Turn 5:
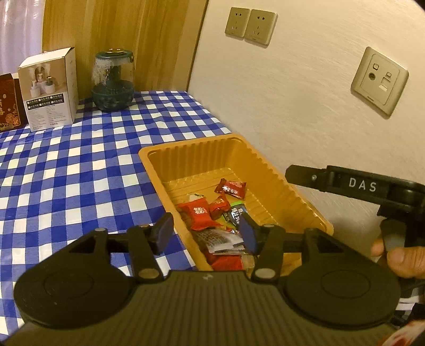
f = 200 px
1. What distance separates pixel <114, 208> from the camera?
Roughly 28.9 cm.
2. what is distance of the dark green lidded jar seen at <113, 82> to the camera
Roughly 43.8 cm.
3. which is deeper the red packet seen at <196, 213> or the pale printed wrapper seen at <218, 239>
The red packet.
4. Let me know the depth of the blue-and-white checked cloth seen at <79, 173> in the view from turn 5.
Roughly 32.0 cm.
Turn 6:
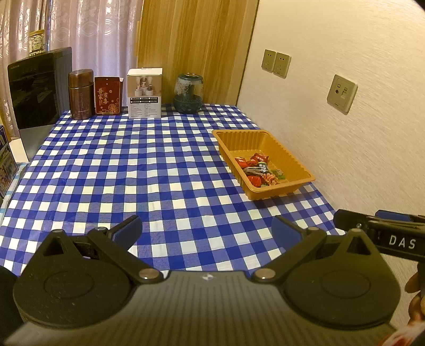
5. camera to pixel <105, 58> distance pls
Roughly 131.0 cm.
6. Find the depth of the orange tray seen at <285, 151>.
Roughly 58.2 cm.
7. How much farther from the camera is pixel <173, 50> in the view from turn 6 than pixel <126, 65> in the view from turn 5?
31.1 cm.
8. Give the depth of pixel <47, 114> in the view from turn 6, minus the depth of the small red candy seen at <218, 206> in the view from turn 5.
45.5 cm.
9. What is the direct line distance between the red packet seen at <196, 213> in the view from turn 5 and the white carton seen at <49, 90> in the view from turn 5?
Roughly 43.7 cm.
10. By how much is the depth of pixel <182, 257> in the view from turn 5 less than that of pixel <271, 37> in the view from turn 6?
41.3 cm.
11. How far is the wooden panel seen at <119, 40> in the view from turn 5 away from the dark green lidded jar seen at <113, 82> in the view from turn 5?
Roughly 16.2 cm.
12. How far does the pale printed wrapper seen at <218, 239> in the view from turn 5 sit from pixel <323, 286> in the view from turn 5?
Roughly 18.3 cm.
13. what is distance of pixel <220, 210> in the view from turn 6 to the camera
Roughly 44.3 cm.
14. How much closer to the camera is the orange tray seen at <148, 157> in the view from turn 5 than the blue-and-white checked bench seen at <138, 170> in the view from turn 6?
20.3 cm.
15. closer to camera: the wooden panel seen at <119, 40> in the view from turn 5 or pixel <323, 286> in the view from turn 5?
Pixel <323, 286> in the view from turn 5.
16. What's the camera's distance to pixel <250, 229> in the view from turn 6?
Roughly 40.6 cm.
